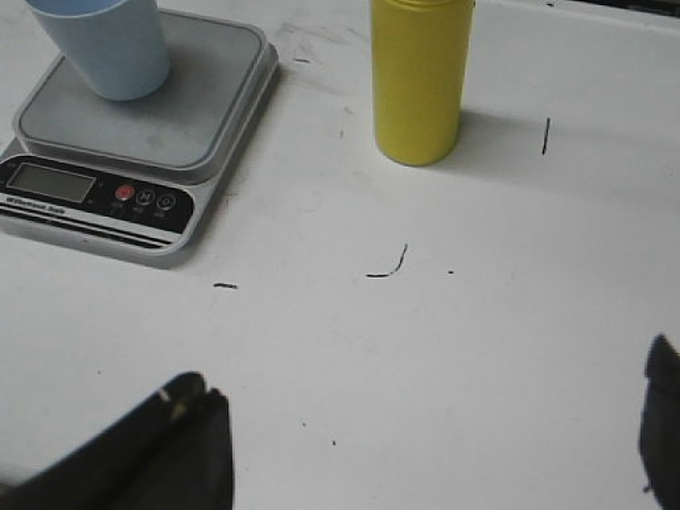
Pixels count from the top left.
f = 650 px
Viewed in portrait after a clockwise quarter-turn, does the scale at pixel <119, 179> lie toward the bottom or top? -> top
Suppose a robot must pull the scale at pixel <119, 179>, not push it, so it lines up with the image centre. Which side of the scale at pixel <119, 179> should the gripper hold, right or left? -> right
